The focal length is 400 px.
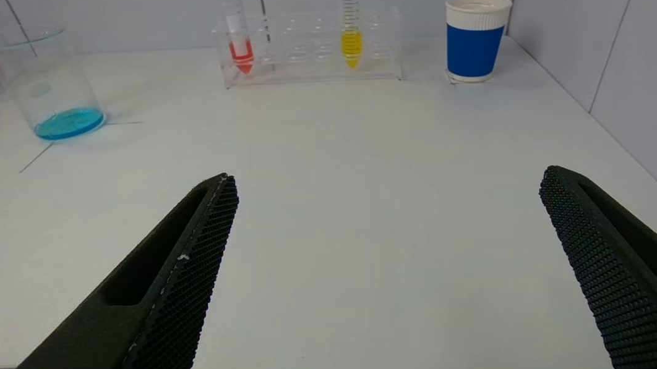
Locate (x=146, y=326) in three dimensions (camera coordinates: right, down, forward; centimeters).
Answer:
(-3.3, 2.6, 7.4)

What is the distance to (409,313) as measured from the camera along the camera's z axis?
0.248 metres

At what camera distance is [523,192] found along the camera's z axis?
331mm

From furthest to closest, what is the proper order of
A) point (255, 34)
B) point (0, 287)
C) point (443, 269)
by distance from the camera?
point (255, 34)
point (0, 287)
point (443, 269)

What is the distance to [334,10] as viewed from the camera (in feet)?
2.164

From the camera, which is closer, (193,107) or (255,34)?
(193,107)

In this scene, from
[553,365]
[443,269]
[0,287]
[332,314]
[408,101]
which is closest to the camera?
[553,365]

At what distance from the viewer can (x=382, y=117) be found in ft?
1.490

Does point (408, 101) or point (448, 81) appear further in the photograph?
point (448, 81)

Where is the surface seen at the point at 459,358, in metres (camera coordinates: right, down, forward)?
(0.075, 0.099, 0.220)

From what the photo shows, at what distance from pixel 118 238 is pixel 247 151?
0.477 feet

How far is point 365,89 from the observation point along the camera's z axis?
518 mm

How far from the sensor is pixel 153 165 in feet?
1.354

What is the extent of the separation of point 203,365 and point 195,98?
382mm

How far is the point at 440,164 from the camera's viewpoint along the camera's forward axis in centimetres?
37.4

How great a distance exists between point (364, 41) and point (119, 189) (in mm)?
339

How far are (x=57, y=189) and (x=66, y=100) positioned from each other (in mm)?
116

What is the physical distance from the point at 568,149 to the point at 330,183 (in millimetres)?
235

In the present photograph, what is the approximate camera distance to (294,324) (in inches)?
9.84

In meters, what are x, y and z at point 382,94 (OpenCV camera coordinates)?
(0.067, -0.111, 0.501)

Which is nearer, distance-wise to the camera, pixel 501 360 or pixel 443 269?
pixel 501 360

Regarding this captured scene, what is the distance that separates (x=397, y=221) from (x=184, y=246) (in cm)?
24.0

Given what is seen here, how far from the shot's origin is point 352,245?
300mm
